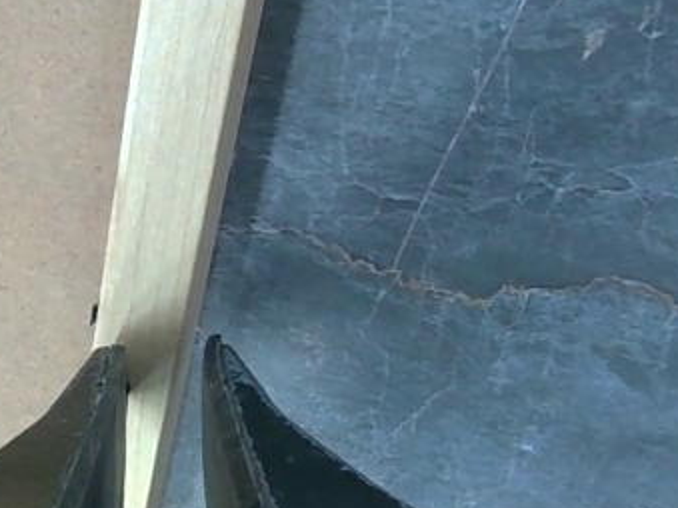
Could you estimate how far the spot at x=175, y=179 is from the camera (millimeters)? 137 mm.
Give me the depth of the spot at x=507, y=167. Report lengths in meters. 0.142 m.
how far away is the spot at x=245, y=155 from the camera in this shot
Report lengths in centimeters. 14.6 cm.
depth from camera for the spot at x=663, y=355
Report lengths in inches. 6.0 in.
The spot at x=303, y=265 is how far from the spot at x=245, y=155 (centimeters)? 2.2 cm.
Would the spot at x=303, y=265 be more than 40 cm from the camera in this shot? No.
